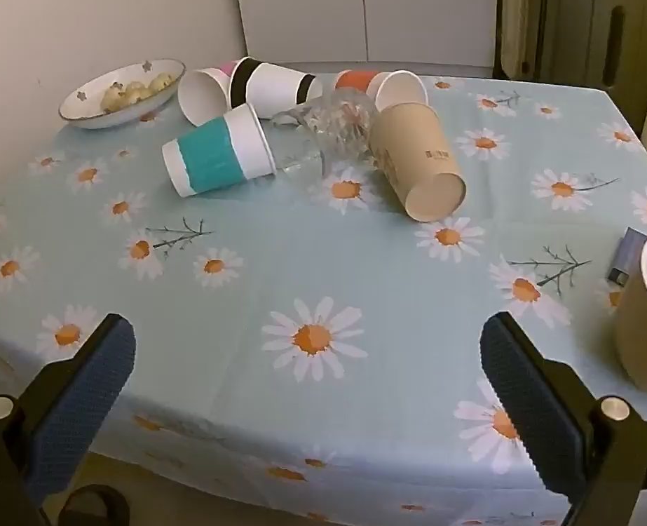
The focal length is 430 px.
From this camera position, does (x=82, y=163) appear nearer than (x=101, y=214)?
No

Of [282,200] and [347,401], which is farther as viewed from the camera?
[282,200]

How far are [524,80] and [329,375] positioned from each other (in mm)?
1292

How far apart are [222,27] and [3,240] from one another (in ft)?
4.62

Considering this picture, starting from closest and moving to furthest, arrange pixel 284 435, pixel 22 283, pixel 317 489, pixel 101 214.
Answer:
pixel 284 435, pixel 317 489, pixel 22 283, pixel 101 214

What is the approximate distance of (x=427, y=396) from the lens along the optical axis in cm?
23.7

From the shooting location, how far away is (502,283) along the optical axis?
0.944 ft

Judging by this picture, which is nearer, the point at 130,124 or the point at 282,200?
the point at 282,200

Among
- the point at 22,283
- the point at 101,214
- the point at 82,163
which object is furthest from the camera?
the point at 82,163

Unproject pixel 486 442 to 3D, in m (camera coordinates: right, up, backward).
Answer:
(0.089, -0.101, -0.211)

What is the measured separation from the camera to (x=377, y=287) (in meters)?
0.30

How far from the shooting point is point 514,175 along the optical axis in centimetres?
37.2

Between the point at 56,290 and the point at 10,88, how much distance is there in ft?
2.13

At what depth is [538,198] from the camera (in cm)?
34.6

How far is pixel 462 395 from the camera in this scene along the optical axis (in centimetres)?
23.4

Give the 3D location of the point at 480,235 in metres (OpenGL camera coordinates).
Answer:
(0.123, 0.019, -0.323)

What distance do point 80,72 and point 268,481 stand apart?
0.99 m

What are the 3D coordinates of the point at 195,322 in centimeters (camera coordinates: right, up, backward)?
(-8.8, -4.3, -29.0)

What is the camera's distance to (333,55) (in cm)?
156.9

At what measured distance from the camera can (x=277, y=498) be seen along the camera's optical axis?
1.134 ft

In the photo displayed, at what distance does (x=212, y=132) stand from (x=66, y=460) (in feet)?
1.08

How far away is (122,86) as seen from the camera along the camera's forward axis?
61.7 centimetres

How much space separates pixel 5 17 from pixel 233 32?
43.79 inches
